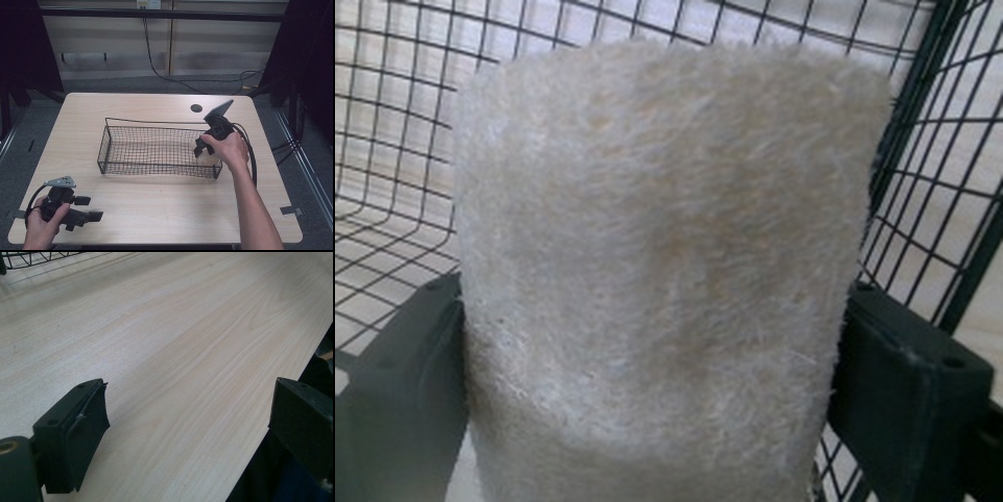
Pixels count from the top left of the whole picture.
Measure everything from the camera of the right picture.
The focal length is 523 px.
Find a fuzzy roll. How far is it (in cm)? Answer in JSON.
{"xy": [652, 299], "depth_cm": 6.2}
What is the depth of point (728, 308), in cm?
6.3
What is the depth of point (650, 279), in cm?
6.1
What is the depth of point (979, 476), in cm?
6.7
